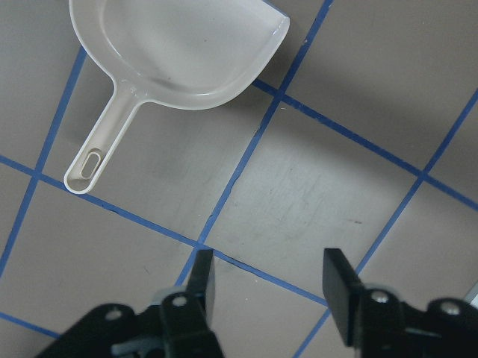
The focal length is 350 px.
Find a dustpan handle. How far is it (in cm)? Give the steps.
Location: (82, 175)
Opposite edges: (73, 192), (132, 86)
Apparent size = √((132 - 73)² + (192 - 86)²) = 121 px
True size ≈ 13.7 cm
Depth = focal length · true size / apparent size = 350 · 13.7 / 121 = 39.6 cm
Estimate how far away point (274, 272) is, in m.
0.523
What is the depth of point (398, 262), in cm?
53.2
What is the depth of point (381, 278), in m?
0.538
